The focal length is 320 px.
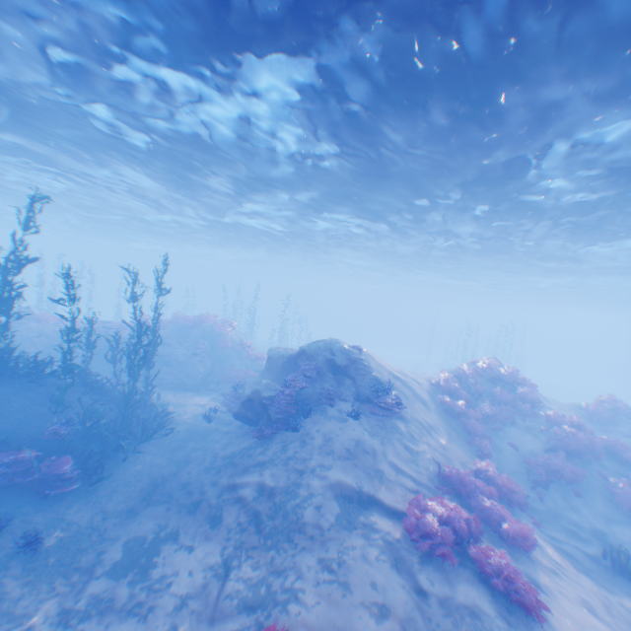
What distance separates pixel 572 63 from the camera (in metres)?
7.62

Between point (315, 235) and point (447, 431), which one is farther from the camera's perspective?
point (315, 235)

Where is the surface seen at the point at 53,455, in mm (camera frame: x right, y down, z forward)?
(-8154, 4346, 9828)

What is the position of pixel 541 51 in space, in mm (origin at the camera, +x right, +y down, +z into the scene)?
(5320, -6201, 7418)

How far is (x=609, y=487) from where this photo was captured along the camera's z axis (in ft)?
39.9

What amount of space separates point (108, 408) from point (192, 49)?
1323 centimetres

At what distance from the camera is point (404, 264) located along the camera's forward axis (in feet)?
120

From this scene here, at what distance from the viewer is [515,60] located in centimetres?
775

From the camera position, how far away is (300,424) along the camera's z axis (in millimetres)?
11250

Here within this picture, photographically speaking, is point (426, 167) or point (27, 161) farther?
point (27, 161)

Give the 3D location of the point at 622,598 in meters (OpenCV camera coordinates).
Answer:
(8.75, 8.08, 8.99)

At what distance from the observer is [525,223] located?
18438mm

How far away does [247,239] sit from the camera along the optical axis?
34062 mm

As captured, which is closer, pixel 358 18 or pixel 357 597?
pixel 357 597

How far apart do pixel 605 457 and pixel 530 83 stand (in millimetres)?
15213

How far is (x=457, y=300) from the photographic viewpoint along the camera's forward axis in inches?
2744

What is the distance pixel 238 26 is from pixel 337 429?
39.0ft

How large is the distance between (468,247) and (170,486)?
2543cm

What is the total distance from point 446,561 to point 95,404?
13235 millimetres

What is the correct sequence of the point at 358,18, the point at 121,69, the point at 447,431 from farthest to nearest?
the point at 447,431 > the point at 121,69 > the point at 358,18

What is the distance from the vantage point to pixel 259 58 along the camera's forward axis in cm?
879

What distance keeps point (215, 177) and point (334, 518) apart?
1749cm

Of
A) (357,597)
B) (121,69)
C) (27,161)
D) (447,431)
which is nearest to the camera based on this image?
(357,597)
